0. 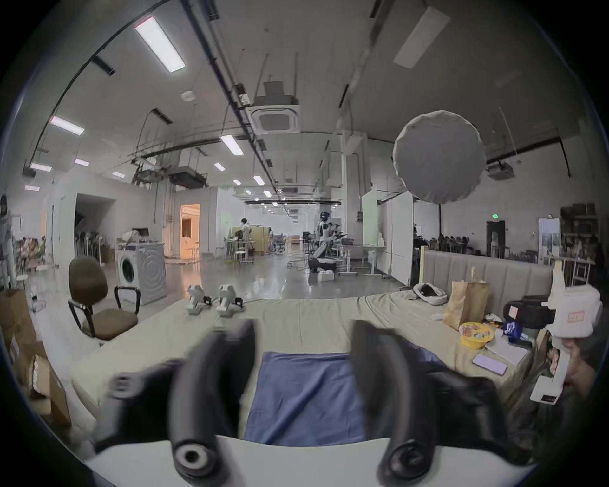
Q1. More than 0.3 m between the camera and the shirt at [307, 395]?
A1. yes

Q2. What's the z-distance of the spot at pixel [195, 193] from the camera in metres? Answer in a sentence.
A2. The camera is 6.65 m from the spot at pixel [195, 193].

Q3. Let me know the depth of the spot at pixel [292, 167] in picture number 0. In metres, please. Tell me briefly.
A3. Around 8.04 m.

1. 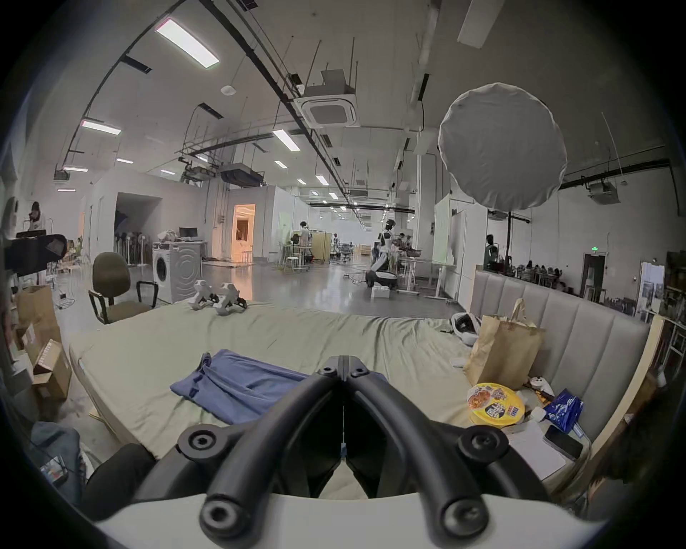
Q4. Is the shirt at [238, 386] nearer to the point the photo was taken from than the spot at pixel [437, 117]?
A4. yes

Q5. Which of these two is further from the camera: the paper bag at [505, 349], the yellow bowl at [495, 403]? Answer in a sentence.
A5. The paper bag is the more distant one.

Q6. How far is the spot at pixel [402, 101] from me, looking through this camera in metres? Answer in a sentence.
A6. The depth is 4.17 m.

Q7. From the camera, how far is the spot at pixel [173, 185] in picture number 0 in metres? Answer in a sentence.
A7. It's about 6.18 m away.

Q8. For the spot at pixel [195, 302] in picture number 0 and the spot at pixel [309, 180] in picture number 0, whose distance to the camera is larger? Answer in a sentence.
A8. That would be the spot at pixel [309, 180] in picture number 0.

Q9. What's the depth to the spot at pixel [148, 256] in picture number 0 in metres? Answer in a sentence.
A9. It's 1.87 m away.

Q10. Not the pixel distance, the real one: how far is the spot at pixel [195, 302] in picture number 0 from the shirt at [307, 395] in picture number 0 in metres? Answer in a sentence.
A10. My estimate is 0.90 m.

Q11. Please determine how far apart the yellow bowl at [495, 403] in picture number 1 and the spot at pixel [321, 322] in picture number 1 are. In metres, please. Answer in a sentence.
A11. It's about 0.90 m.

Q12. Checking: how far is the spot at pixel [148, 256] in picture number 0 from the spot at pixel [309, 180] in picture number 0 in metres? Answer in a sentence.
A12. They're about 7.33 m apart.

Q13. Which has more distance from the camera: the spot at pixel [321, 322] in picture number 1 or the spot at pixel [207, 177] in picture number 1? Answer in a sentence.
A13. The spot at pixel [207, 177] in picture number 1 is further away.

